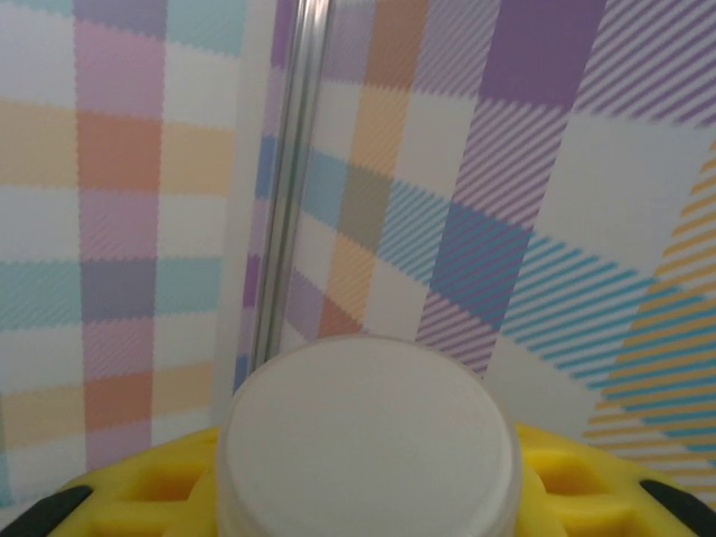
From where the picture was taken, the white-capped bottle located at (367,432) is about 6.2 centimetres away.
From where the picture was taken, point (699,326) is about 24.6 centimetres away.
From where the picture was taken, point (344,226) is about 53.9 centimetres away.
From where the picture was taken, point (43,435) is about 58.2 centimetres away.
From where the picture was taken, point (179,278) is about 60.6 centimetres away.
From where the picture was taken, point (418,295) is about 43.7 centimetres away.
